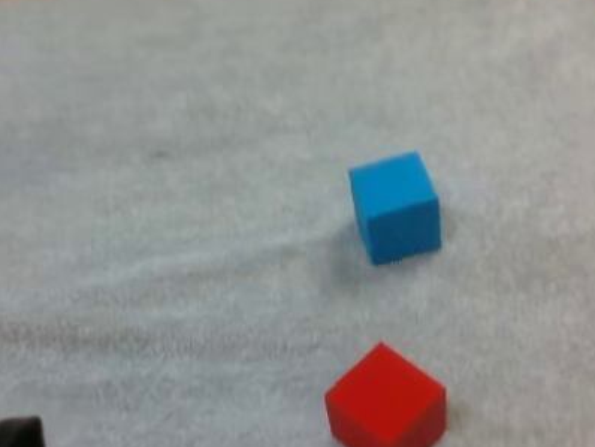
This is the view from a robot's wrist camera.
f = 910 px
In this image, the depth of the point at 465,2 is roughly 65.6cm.
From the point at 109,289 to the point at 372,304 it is 15.0cm.
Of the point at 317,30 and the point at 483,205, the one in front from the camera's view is the point at 483,205.
